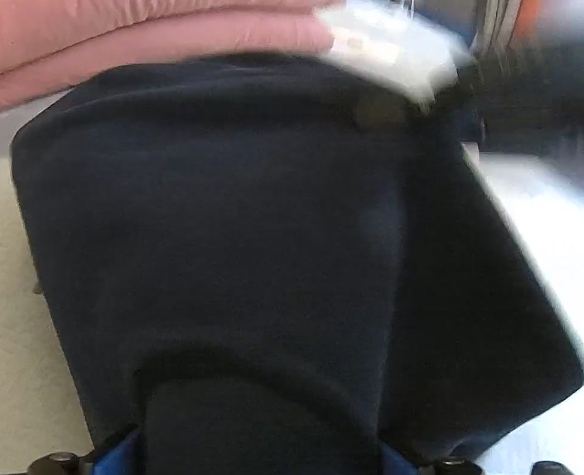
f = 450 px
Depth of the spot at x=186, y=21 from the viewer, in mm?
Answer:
About 500 millimeters from the camera.
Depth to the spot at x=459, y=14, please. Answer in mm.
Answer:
It's roughly 1505 millimeters from the lens.
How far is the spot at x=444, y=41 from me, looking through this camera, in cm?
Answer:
Approximately 92.1 centimeters.
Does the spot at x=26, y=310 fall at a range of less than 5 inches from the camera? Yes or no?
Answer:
no
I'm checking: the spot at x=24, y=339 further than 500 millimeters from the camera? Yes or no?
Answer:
no
